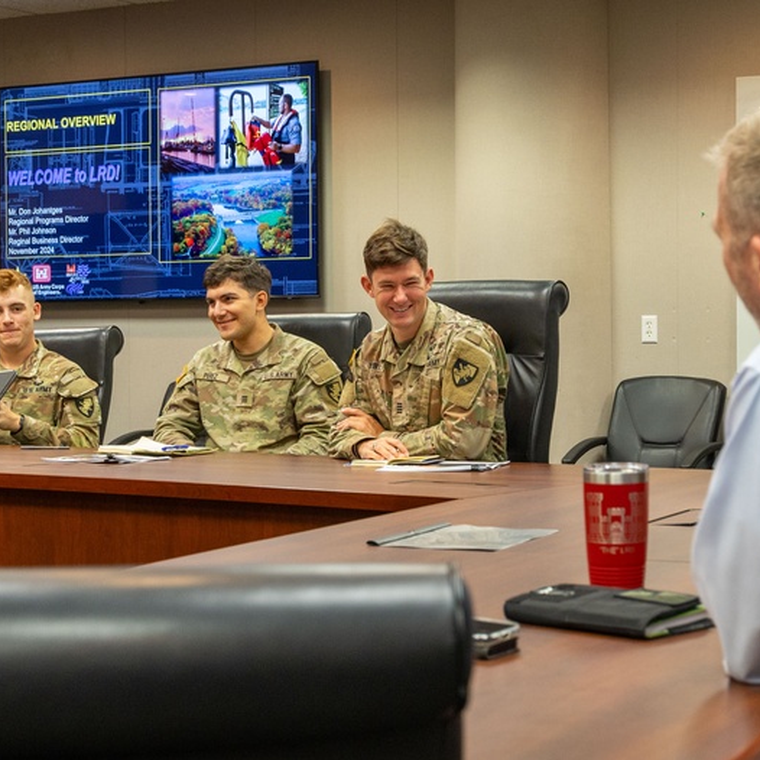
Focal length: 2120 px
Is the red tumbler cup at (616, 523) or is the point at (231, 584) the farther one from the camera?
A) the red tumbler cup at (616, 523)
B) the point at (231, 584)
-> A) the red tumbler cup at (616, 523)
what is distance of the point at (288, 726) to the camera
A) 1.64 m
B) 10.76 m
C) 5.75 m
D) 3.07 m
-> A) 1.64 m
Depth order question: does the point at (406, 585) come after the point at (460, 426) going away from the camera?
A) No
B) Yes
-> A) No
If you stretched a string from the red tumbler cup at (616, 523) straight to the point at (288, 726), how long would it be?
A) 0.63 m
B) 0.91 m
-> B) 0.91 m
The point at (231, 584) to the point at (460, 426), how far?
A) 11.67 m
B) 5.47 m
C) 2.56 m
-> C) 2.56 m
